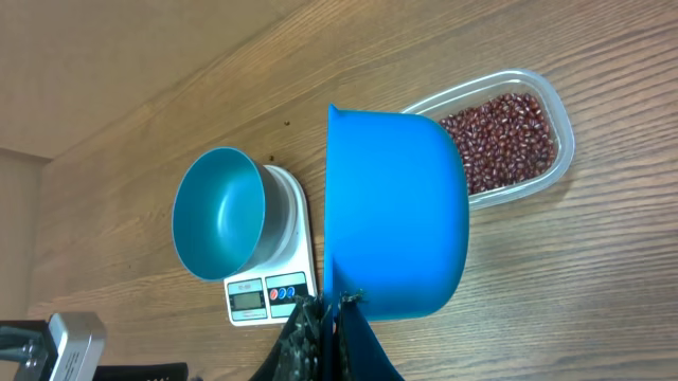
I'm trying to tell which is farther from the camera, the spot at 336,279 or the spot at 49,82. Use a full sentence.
Between the spot at 49,82 and the spot at 336,279, the one that lies farther from the camera is the spot at 49,82.
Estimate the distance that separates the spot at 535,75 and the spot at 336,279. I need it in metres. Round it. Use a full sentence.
A string stretched from the spot at 535,75 to the spot at 336,279 would measure 0.30 meters.
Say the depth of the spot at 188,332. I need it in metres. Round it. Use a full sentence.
Looking through the camera, the spot at 188,332 is about 0.56 meters away.
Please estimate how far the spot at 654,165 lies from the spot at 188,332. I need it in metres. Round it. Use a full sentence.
The spot at 654,165 and the spot at 188,332 sit about 0.63 meters from each other.
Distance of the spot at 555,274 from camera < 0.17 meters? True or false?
false
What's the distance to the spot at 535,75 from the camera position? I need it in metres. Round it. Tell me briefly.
The spot at 535,75 sits 0.30 meters from the camera.
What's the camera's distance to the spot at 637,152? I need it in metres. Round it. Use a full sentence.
The distance from the camera to the spot at 637,152 is 0.31 meters.
